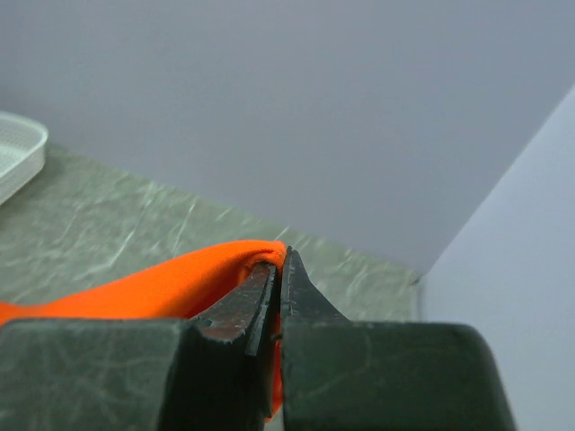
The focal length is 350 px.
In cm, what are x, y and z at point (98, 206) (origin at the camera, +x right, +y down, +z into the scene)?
(-44.7, -1.5, 79.8)

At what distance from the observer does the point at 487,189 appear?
0.690 m

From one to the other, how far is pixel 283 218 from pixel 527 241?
1.689 ft

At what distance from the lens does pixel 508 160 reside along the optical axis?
0.642 m

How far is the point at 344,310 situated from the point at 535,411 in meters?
0.383

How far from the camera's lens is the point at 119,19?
65.5 cm

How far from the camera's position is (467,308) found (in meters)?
0.623

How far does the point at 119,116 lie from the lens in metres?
0.800

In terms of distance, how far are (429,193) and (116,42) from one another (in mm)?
696

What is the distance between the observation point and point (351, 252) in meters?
0.867

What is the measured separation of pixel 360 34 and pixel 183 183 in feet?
1.770

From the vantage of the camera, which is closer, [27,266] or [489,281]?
[489,281]

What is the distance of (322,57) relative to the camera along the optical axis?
0.609m

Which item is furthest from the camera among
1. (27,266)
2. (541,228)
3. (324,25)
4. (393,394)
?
(27,266)

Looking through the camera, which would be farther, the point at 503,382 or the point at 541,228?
the point at 541,228

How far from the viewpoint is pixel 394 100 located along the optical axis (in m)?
0.625

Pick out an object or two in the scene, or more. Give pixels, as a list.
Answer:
- cloth (152, 288)

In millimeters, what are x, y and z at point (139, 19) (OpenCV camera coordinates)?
(-287, -360, 647)
